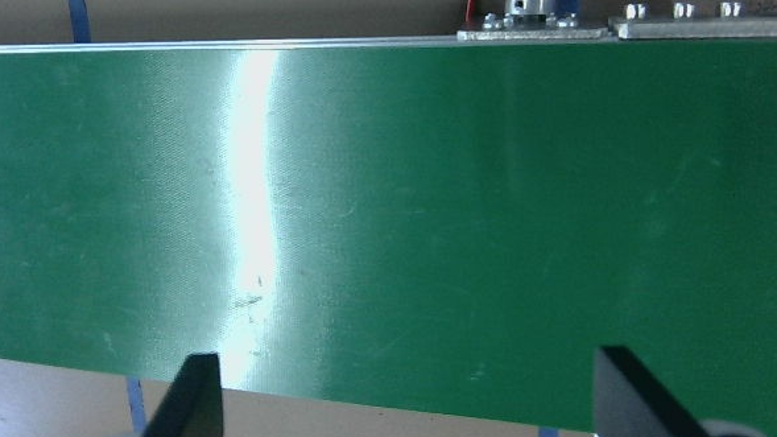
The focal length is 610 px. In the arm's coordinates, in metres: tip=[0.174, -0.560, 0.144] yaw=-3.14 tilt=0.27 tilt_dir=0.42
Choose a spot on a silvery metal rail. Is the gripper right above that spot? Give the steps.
Silvery metal rail: at (195, 45)
Going straight down, the gripper lands at: (437, 256)
Error right in the picture ≈ -0.092 m
Error up in the picture ≈ 0.079 m
Picture right, in the arm's axes = (cos(yaw), sin(yaw)) = (cos(-3.14), sin(-3.14)) = (-1.000, -0.002)
Picture up, in the arm's axes = (-sin(yaw), cos(yaw)) = (0.002, -1.000)
Move = error right × picture right + error up × picture up = -0.092 × (-1.000, -0.002) + 0.079 × (0.002, -1.000) = (0.092, -0.079) m
Goal = tip + move = (0.174, -0.560) + (0.092, -0.079) = (0.266, -0.639) m
Distance to move = √(0.092² + (-0.079)²) = 0.121 m
Lined up (within 0.02 m)? 0.121 ≥ 0.02, so no
